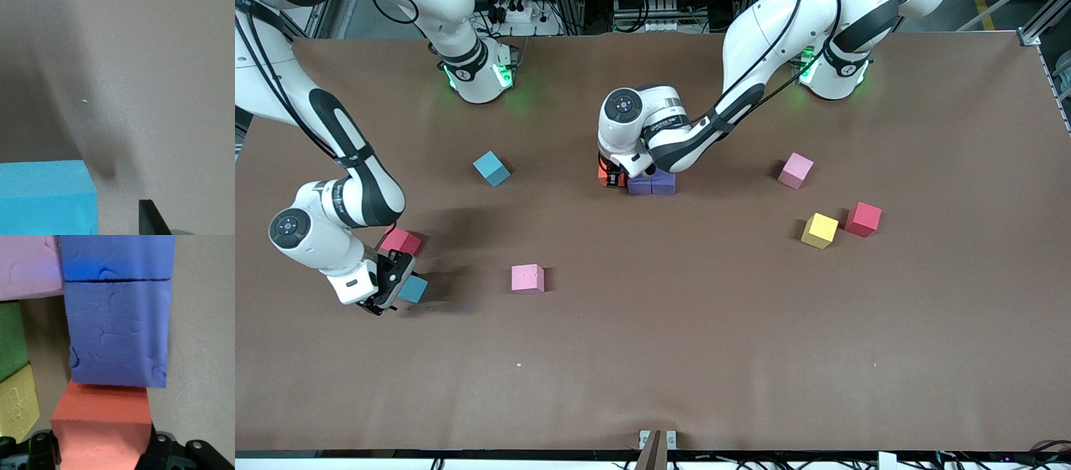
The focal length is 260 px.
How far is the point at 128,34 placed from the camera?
0.177 metres

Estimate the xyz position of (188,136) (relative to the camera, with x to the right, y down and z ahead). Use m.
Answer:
(0.049, 0.013, 0.196)

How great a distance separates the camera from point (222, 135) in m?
0.203

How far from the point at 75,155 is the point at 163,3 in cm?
11.8

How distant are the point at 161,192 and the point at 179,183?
1.4cm

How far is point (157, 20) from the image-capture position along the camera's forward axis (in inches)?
7.13

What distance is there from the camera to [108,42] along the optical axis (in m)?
0.175

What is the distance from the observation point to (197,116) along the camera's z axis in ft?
0.644

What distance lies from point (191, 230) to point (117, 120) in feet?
0.329

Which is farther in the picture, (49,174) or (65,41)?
(65,41)

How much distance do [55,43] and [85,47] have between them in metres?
0.020

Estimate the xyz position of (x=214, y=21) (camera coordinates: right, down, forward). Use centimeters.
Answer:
(6.6, -6.7, 19.1)

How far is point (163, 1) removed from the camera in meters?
0.181

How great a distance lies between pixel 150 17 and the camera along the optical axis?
0.180 m

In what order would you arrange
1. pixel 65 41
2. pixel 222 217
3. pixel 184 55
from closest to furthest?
pixel 65 41, pixel 184 55, pixel 222 217

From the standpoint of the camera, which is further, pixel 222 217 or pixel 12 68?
pixel 222 217

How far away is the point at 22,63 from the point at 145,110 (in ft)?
0.290

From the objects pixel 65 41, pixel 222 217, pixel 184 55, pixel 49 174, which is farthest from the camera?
pixel 222 217

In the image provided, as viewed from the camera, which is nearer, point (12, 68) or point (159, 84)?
point (12, 68)

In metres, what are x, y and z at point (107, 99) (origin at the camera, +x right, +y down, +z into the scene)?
(-0.007, -0.012, 0.179)

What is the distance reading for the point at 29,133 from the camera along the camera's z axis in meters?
0.168

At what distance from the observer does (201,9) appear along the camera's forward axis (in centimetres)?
18.8

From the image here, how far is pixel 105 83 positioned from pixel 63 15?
5.2 centimetres
